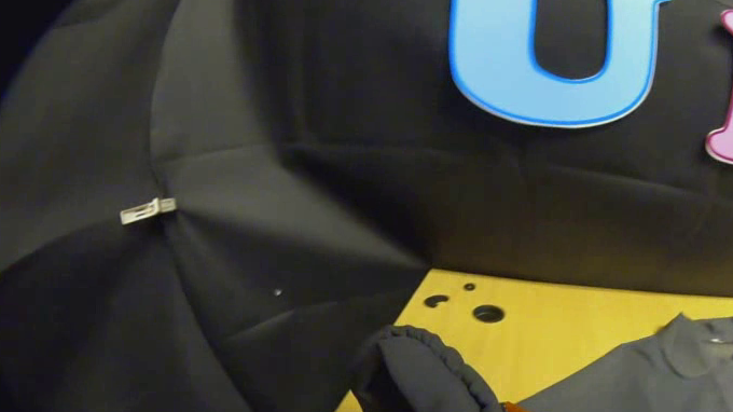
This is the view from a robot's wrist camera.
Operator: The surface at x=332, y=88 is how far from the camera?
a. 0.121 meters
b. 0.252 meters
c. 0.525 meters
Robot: c. 0.525 meters
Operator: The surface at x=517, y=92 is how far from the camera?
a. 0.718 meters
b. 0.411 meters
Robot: b. 0.411 meters
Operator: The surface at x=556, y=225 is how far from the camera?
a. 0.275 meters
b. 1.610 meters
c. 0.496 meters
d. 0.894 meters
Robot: c. 0.496 meters
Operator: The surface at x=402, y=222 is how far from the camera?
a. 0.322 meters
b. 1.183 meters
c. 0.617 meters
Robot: c. 0.617 meters
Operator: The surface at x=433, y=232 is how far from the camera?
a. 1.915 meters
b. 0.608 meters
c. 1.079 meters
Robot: b. 0.608 meters
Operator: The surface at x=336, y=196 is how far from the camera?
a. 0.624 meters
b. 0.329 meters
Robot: a. 0.624 meters
